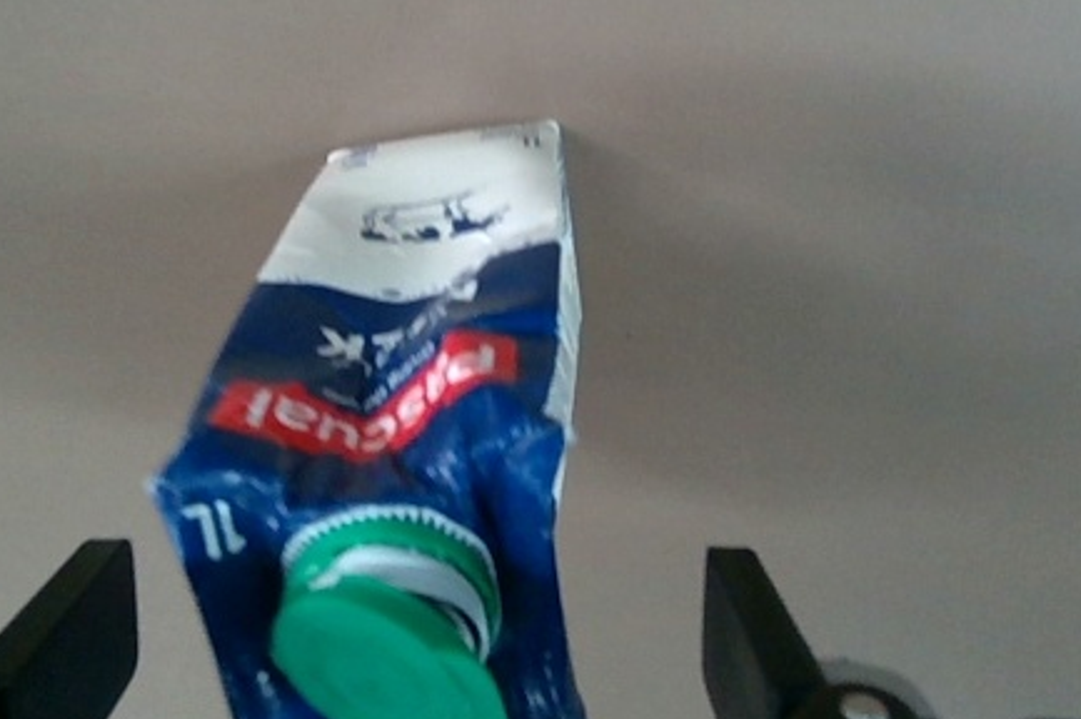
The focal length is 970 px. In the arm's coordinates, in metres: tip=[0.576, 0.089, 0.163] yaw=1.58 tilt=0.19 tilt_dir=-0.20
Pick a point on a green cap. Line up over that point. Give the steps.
Green cap: pixel (395, 640)
Spot straight below the gripper: (429, 570)
Gap right in the picture ≈ -0.001 m
Gap up in the picture ≈ 0.014 m (as if seen from straight overhead; perspective puts the point's pixel below the landing spot)
Picture right, in the arm's axes = (cos(yaw), sin(yaw)) = (cos(1.58), sin(1.58)) = (-0.009, 1.000)
Picture up, in the arm's axes = (-sin(yaw), cos(yaw)) = (-1.000, -0.009)
Move = gap right × picture right + gap up × picture up = -0.001 × (-0.009, 1.000) + 0.014 × (-1.000, -0.009) = (-0.014, -0.001) m
New position = tip + move = (0.576, 0.089) + (-0.014, -0.001) = (0.562, 0.088) m
Distance to move = √((-0.014)² + (-0.001)²) = 0.014 m
Lined up before the move (within 0.02 m)? 0.014 < 0.02, so yes
